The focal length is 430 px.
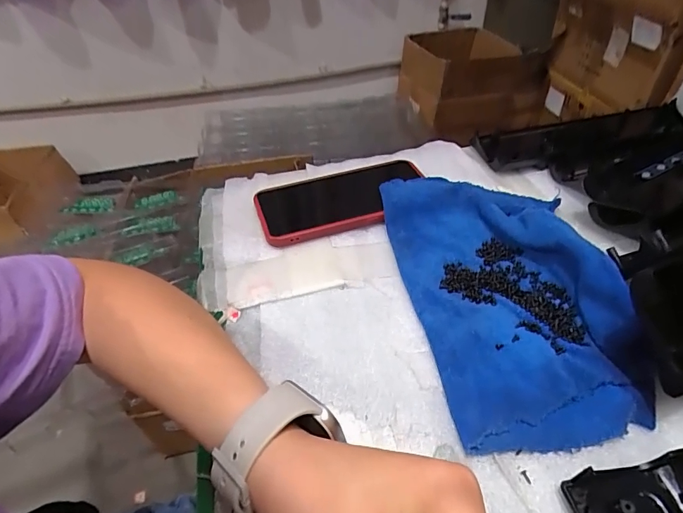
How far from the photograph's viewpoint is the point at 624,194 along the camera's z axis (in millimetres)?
344

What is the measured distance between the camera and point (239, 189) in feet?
1.399

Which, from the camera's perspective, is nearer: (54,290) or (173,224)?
(54,290)

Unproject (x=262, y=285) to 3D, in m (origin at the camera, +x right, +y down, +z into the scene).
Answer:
(-0.063, 0.023, 0.339)

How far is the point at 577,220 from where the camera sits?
1.255 feet

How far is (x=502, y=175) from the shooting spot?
427 mm

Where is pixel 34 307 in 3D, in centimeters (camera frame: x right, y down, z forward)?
(-18.5, 3.1, 25.8)

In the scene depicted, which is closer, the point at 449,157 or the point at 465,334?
the point at 465,334

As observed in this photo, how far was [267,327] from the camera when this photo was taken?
31.3cm

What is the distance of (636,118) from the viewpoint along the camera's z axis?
18.64 inches

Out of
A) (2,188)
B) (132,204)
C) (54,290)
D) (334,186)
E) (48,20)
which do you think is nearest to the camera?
(54,290)

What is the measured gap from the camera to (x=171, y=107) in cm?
147.4

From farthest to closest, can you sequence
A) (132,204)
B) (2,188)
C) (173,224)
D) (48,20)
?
1. (2,188)
2. (48,20)
3. (132,204)
4. (173,224)

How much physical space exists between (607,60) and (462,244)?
1318mm

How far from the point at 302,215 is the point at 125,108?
1.306m

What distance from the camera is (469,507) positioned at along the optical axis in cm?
14.2

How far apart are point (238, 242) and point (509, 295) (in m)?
0.228

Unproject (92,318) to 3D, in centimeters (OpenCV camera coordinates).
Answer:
(-16.1, 4.0, 27.6)

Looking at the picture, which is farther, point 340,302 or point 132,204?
point 132,204

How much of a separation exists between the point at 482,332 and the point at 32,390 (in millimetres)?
290

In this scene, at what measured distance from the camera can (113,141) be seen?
152.0 centimetres

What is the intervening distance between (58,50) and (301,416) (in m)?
1.568

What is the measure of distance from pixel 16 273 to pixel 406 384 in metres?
0.251
